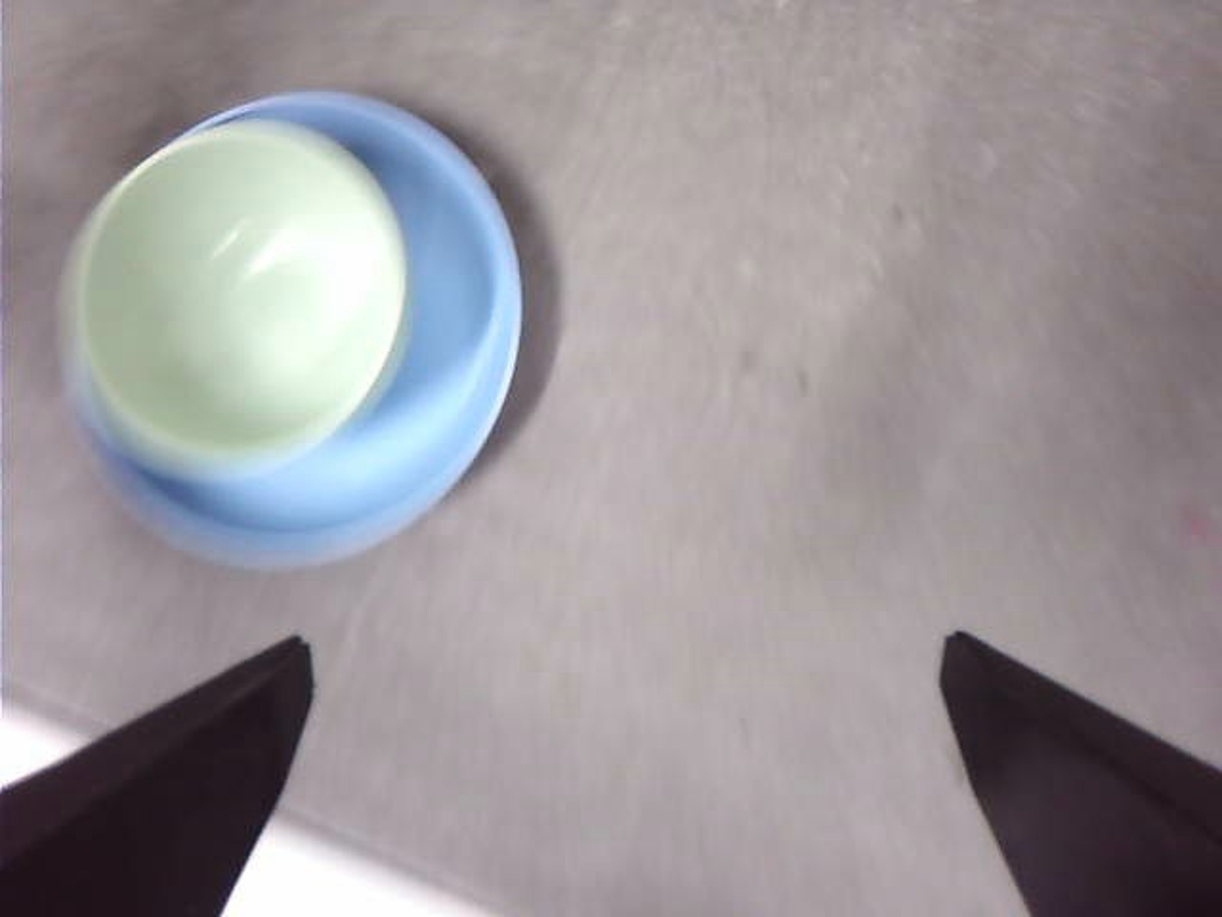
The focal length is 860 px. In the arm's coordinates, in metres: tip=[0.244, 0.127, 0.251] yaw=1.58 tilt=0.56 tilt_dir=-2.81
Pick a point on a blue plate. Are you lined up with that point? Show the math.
Blue plate: at (363, 486)
Going straight down, the gripper lands at: (733, 619)
Offset right in the image ≈ -0.153 m
Offset up in the image ≈ 0.052 m
Image right, in the arm's axes = (cos(yaw), sin(yaw)) = (cos(1.58), sin(1.58)) = (-0.009, 1.000)
Image up, in the arm's axes = (-sin(yaw), cos(yaw)) = (-1.000, -0.009)
Move = offset right × image right + offset up × image up = -0.153 × (-0.009, 1.000) + 0.052 × (-1.000, -0.009) = (-0.051, -0.153) m
Goal = tip + move = (0.244, 0.127) + (-0.051, -0.153) = (0.193, -0.026) m
Length of the move = √((-0.051)² + (-0.153)²) = 0.161 m
Lined up (within 0.02 m)? 0.161 ≥ 0.02, so no
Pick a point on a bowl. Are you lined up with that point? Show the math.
Bowl: at (235, 277)
Going straight down, the gripper lands at: (733, 619)
Offset right in the image ≈ -0.208 m
Offset up in the image ≈ 0.140 m
Image right, in the arm's axes = (cos(yaw), sin(yaw)) = (cos(1.58), sin(1.58)) = (-0.009, 1.000)
Image up, in the arm's axes = (-sin(yaw), cos(yaw)) = (-1.000, -0.009)
Move = offset right × image right + offset up × image up = -0.208 × (-0.009, 1.000) + 0.140 × (-1.000, -0.009) = (-0.138, -0.209) m
Goal = tip + move = (0.244, 0.127) + (-0.138, -0.209) = (0.106, -0.082) m
Length of the move = √((-0.138)² + (-0.209)²) = 0.250 m
Lined up (within 0.02 m)? 0.250 ≥ 0.02, so no
